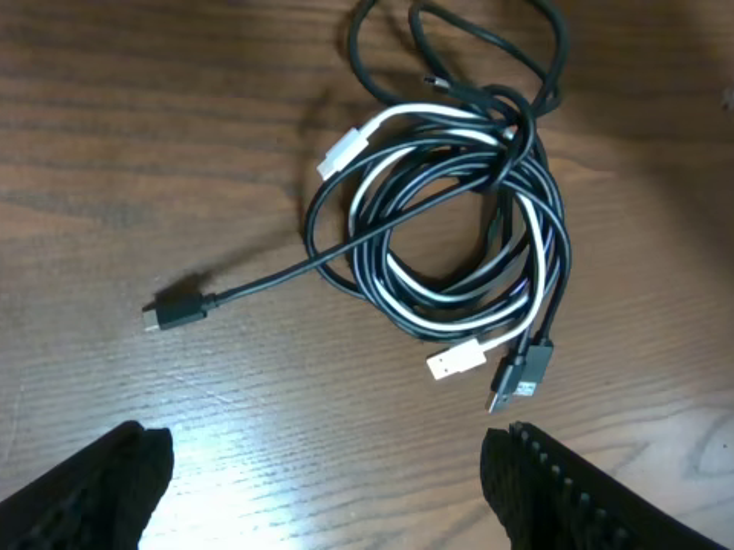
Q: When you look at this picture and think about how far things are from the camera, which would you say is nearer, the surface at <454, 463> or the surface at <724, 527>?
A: The surface at <454, 463>.
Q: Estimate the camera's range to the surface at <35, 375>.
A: Approximately 192 mm.
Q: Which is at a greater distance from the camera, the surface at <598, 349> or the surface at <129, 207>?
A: The surface at <598, 349>.
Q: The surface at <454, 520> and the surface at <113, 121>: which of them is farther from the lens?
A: The surface at <454, 520>.
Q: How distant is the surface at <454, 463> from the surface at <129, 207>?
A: Approximately 218 mm.
